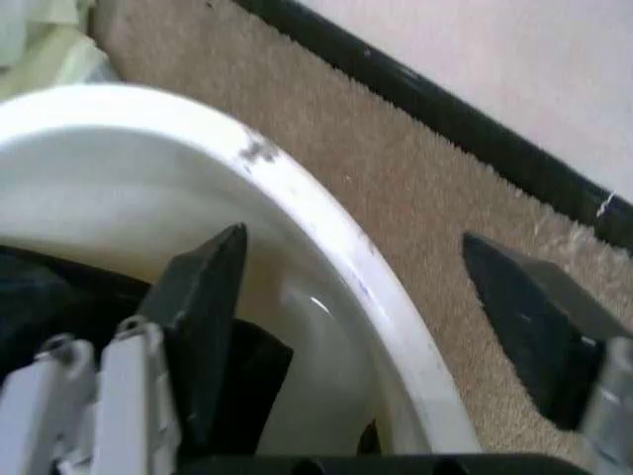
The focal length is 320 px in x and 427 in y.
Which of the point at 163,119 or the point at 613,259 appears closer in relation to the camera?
the point at 163,119

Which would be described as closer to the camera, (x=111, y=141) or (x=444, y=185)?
(x=111, y=141)

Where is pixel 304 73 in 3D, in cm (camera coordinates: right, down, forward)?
(-0.9, -14.8, 38.1)

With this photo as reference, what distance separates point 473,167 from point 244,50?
0.29 m

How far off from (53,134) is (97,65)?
1.175ft

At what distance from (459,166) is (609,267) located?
0.16 meters

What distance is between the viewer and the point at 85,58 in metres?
0.39

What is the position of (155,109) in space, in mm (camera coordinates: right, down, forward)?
(-50, -31, 103)

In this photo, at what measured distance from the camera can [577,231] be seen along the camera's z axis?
1.034 ft

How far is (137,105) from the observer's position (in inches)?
4.12

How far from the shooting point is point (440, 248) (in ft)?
1.11

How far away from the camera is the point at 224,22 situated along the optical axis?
15.95 inches

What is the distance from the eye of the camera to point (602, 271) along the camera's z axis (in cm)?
30.9

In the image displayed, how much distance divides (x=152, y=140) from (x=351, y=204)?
0.888 ft

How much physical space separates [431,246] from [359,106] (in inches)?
5.60

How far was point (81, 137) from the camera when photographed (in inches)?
4.43

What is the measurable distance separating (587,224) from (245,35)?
40.4 cm

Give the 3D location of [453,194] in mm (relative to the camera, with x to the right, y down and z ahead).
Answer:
(151, -36, 340)

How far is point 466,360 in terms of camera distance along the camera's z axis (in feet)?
1.07

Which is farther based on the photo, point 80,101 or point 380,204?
point 380,204

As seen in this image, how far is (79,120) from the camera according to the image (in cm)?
10.8
